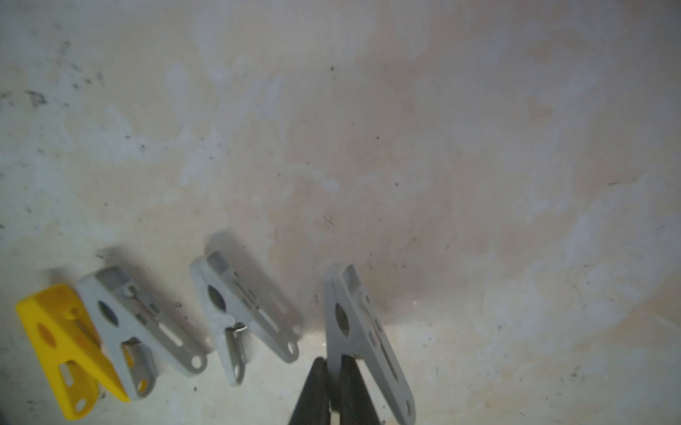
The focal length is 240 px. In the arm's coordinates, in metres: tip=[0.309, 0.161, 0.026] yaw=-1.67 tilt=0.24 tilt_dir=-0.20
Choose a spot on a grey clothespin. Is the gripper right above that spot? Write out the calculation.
Grey clothespin: at (237, 309)
Going straight down, the gripper lands at: (337, 357)
Offset right in the picture ≈ -0.039 m
Offset up in the picture ≈ 0.018 m
Picture right, in the arm's axes = (cos(yaw), sin(yaw)) = (cos(-1.67), sin(-1.67)) = (-0.099, -0.995)
Picture up, in the arm's axes = (-sin(yaw), cos(yaw)) = (0.995, -0.099)
Move = offset right · picture right + offset up · picture up = -0.039 · (-0.099, -0.995) + 0.018 · (0.995, -0.099) = (0.022, 0.037) m
Target = tip + move = (0.309, 0.161) + (0.022, 0.037) = (0.331, 0.198) m
Length of the move = √(0.022² + 0.037²) = 0.043 m
Lined up (within 0.02 m)? 0.043 ≥ 0.02, so no
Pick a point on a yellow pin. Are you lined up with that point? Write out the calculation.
Yellow pin: at (53, 313)
Going straight down, the gripper lands at: (337, 357)
Offset right in the picture ≈ -0.110 m
Offset up in the picture ≈ 0.017 m
Picture right, in the arm's axes = (cos(yaw), sin(yaw)) = (cos(-1.67), sin(-1.67)) = (-0.099, -0.995)
Picture up, in the arm's axes = (-sin(yaw), cos(yaw)) = (0.995, -0.099)
Move = offset right · picture right + offset up · picture up = -0.110 · (-0.099, -0.995) + 0.017 · (0.995, -0.099) = (0.028, 0.108) m
Target = tip + move = (0.309, 0.161) + (0.028, 0.108) = (0.337, 0.269) m
Length of the move = √(0.028² + 0.108²) = 0.112 m
Lined up (within 0.02 m)? 0.112 ≥ 0.02, so no
